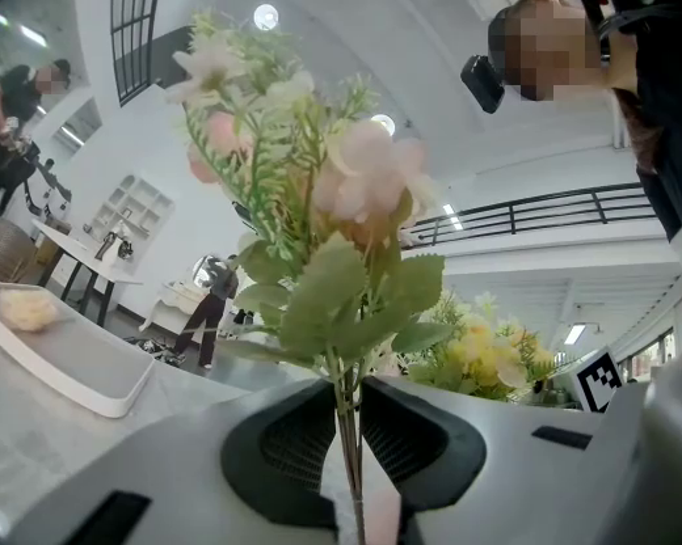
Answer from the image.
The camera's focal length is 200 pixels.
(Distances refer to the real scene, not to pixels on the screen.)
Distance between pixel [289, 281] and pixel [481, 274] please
About 266.9 centimetres.
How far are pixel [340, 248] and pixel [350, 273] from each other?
About 1.2 centimetres.
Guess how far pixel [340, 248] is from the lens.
About 8.8 centimetres.
